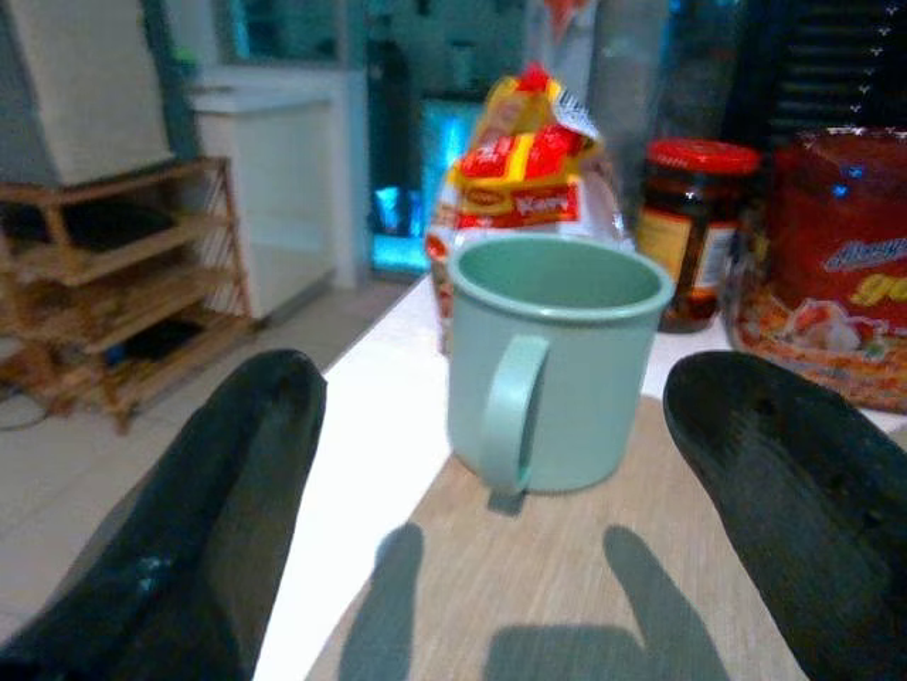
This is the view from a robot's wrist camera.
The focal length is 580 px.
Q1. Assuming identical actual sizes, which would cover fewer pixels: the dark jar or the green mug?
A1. The dark jar.

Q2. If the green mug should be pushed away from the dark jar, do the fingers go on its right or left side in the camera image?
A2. Right.

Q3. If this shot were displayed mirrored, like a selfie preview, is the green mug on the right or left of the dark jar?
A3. Right.

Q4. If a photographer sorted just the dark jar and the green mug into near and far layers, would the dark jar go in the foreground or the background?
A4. The background.

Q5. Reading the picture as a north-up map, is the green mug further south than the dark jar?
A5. Yes.

